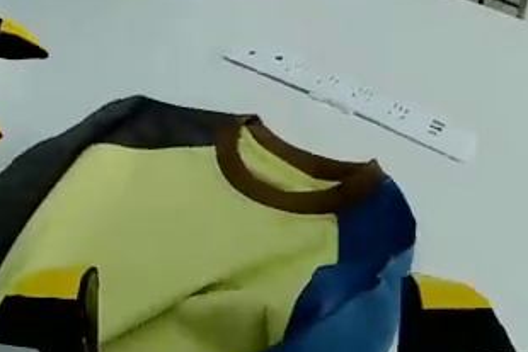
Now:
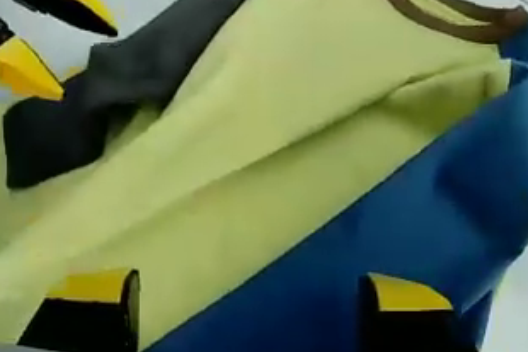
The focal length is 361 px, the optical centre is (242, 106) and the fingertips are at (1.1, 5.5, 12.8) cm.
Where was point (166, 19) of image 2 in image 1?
[0, 184]
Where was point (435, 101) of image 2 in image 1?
[214, 326]
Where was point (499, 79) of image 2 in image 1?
[279, 317]
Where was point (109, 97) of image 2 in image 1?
out of view
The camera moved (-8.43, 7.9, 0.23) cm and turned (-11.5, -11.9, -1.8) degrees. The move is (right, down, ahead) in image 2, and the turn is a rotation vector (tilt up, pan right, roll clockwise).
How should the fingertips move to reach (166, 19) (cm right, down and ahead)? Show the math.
Same point in image 1: (0, 184)
Lens distortion: too large to triangulate
Depth ≈ 28.7 cm
Right of the camera ≈ -6.3 cm
Down from the camera ≈ -7.2 cm
From the fingertips = (right, down, depth) − fingertips = (-6.3, -7.2, 28.7) − (1.1, 5.5, 12.8) = (-7.4, -12.7, 15.9) cm
Is that point where the fingertips would close? no
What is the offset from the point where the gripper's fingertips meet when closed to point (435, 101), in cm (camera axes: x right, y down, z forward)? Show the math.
Same point in image 1: (214, 326)
Lens distortion: too large to triangulate
Depth ≈ 17.9 cm
Right of the camera ≈ 10.6 cm
Down from the camera ≈ -0.3 cm
From the fingertips = (right, down, depth) − fingertips = (10.6, -0.3, 17.9) − (1.1, 5.5, 12.8) = (9.5, -5.8, 5.1) cm
Is that point where the fingertips would close? no
